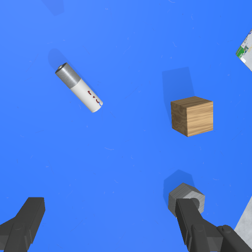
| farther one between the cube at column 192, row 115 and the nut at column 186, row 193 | nut |
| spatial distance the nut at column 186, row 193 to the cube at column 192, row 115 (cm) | 10.1 |
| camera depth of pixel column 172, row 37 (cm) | 25.9 |
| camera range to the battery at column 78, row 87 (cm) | 22.5 |
